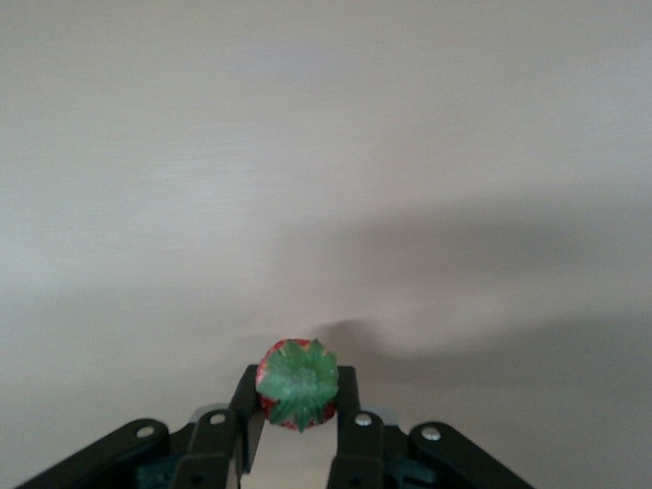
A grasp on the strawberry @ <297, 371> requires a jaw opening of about 2.7 centimetres.
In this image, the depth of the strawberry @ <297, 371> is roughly 12.8 centimetres.
